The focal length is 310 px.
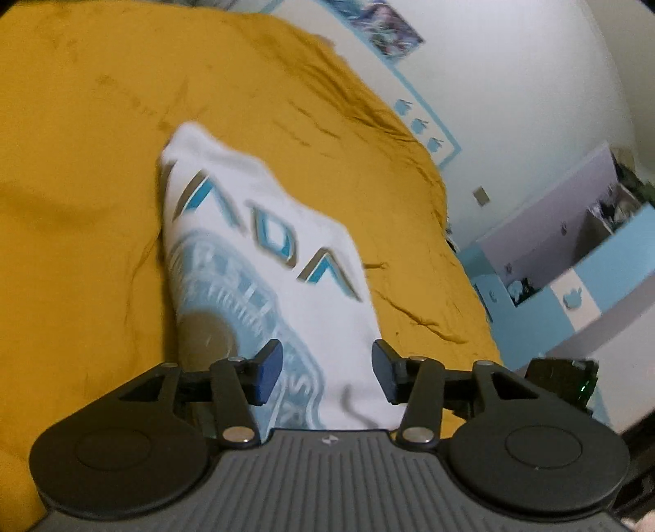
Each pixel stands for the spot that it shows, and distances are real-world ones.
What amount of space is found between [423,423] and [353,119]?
1.64 metres

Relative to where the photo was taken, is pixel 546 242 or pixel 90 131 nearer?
pixel 90 131

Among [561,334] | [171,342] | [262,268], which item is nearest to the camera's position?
[171,342]

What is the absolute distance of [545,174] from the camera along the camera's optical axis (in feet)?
6.55

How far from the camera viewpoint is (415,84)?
1688 mm

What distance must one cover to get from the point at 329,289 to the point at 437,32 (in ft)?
6.86

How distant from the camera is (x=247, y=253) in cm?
24.0

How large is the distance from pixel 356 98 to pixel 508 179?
146.2 cm

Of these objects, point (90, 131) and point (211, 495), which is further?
point (90, 131)

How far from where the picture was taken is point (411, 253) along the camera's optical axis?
30.97 inches

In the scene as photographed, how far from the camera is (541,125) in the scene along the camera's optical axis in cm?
173.4

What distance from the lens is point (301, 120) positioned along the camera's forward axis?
80.7 centimetres

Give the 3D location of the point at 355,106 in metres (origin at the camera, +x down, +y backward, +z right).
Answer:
(-0.899, -1.446, 0.139)

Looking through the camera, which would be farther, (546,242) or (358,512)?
(546,242)

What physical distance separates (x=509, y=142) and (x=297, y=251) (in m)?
2.31

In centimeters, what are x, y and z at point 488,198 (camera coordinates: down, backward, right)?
(-63.5, -220.8, 130.0)

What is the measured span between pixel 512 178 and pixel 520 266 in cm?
71.3

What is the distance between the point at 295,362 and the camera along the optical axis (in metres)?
0.21

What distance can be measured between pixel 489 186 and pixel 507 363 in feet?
4.46

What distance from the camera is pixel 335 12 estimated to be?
1.39 metres

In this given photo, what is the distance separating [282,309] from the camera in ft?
0.80

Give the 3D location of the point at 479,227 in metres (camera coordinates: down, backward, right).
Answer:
(-0.421, -2.382, 1.282)

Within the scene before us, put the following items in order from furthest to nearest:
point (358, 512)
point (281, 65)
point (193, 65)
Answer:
1. point (281, 65)
2. point (193, 65)
3. point (358, 512)
